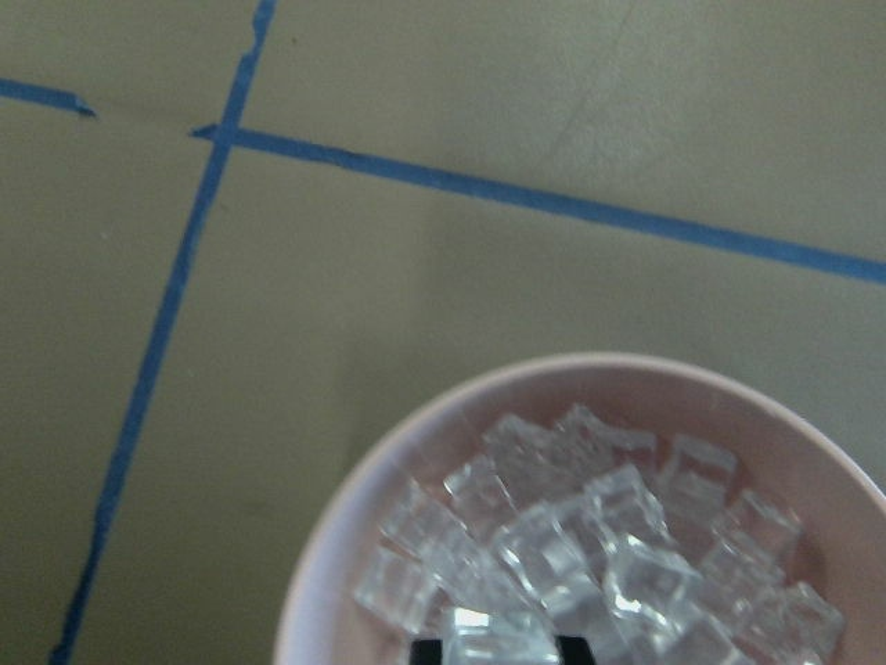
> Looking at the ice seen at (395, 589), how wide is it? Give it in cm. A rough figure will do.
about 3 centimeters
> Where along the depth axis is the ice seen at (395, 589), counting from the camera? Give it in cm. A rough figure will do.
about 24 centimeters
